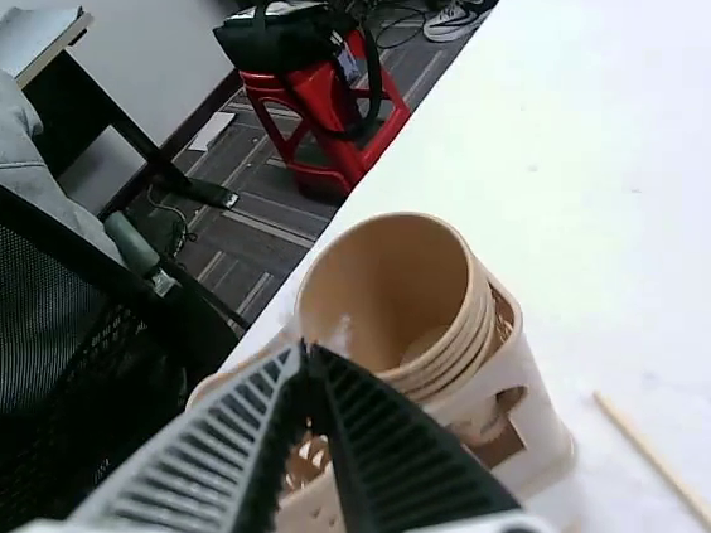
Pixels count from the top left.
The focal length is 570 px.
what is distance of the point at x=112, y=73 to the camera
I need it in feet. Reply in plain English. The distance from the camera to the point at x=112, y=73 is 6.5 feet.
For this photo, is the red stool near x=328, y=120 or the basket near x=535, y=422 closer to the camera? Reply in plain English. Comparing the red stool near x=328, y=120 with the basket near x=535, y=422, the nearer to the camera is the basket.
The point at x=325, y=216 is how far from the camera, in feet? Reply in plain English. The photo places the point at x=325, y=216 at a depth of 5.4 feet.
